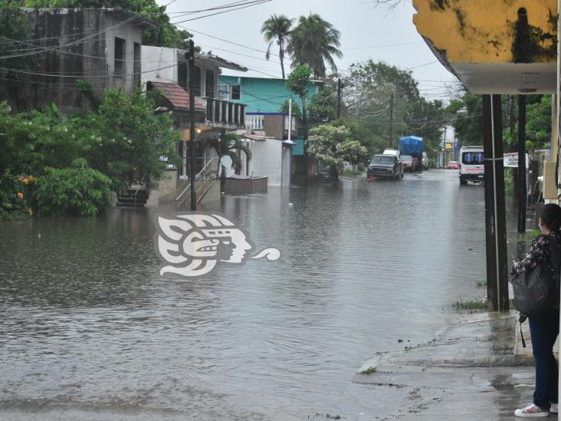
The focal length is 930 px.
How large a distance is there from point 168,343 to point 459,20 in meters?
5.02

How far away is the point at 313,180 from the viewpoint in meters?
71.2

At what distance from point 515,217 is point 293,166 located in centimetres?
4179

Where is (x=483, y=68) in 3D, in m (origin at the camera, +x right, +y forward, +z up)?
(1.75, 7.95, 1.22)

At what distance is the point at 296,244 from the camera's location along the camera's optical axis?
2209cm

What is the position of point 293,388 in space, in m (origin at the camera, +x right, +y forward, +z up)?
(0.12, 8.58, -1.65)

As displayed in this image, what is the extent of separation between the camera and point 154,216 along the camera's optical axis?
31.4m

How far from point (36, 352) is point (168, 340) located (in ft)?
4.95

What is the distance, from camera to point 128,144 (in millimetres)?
34938

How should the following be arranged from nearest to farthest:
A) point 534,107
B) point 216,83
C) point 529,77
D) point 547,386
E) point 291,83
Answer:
point 547,386
point 529,77
point 534,107
point 216,83
point 291,83

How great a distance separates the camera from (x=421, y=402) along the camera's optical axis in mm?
7746

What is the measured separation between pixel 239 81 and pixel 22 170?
156 ft

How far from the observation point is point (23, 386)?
847 cm

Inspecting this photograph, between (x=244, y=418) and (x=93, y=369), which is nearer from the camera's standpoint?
(x=244, y=418)

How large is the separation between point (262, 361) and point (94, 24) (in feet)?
110

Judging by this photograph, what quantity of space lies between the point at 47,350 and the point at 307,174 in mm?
62127

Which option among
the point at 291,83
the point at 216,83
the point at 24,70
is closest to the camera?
the point at 24,70

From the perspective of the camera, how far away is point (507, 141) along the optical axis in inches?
1379

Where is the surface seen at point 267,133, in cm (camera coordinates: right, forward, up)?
(-95, 6562, 543)

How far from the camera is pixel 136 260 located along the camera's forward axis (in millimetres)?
18641

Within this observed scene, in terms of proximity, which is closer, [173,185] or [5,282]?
[5,282]

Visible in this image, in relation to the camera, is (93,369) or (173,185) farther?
(173,185)

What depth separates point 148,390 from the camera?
8344 millimetres
